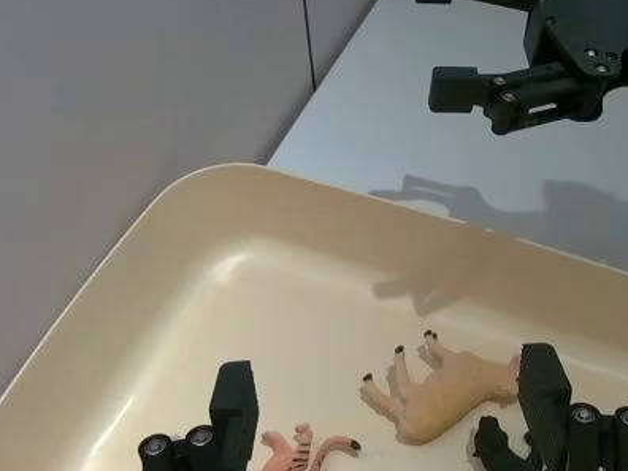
Q1. Where along the depth axis is point <622, 343>, counting from the camera?
A1. 38.5 cm

Q2. Need to know the nearer one: point <611, 54> or point <208, 173>.
A2. point <611, 54>

Q3. Please tell me the depth of point <375, 433> as seen from the camera.
A3. 37.6 cm

Q4. Estimate the camera's range to the yellow animal seen at <441, 390>.
A4. 38.2 cm

Q5. Depth reading at point <363, 427>?
A5. 37.9 cm

Q6. I want to know how far point <481, 400> is from the camera.
A6. 38.6 cm

